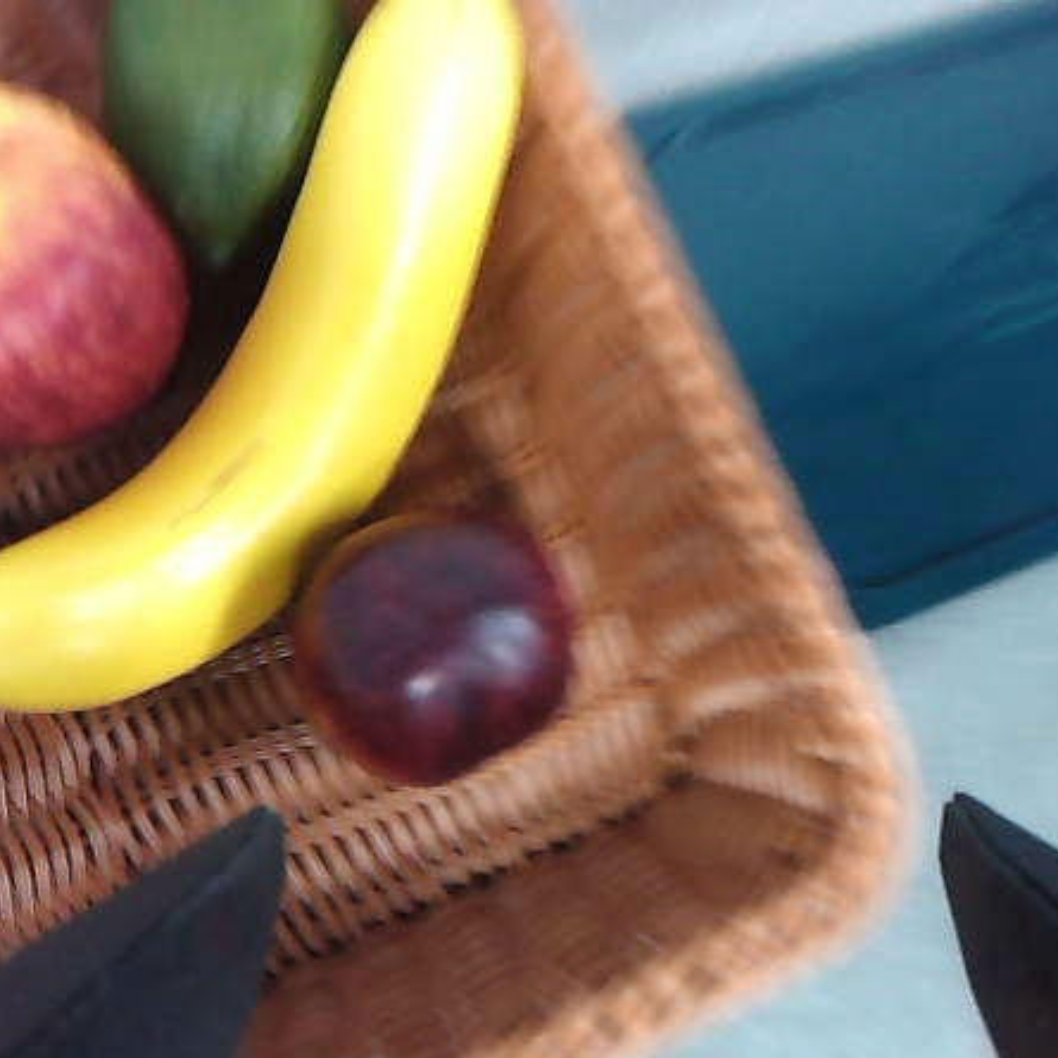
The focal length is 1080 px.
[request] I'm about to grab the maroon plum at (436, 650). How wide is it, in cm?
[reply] Probably around 5.9 centimeters.
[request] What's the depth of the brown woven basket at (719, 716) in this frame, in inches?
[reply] About 10.2 inches from the camera.
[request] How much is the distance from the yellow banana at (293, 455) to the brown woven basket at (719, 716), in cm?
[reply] About 11.5 centimeters.
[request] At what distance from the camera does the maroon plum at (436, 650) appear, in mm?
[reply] About 214 millimeters from the camera.
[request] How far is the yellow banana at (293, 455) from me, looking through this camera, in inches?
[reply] I'd estimate 9.3 inches.
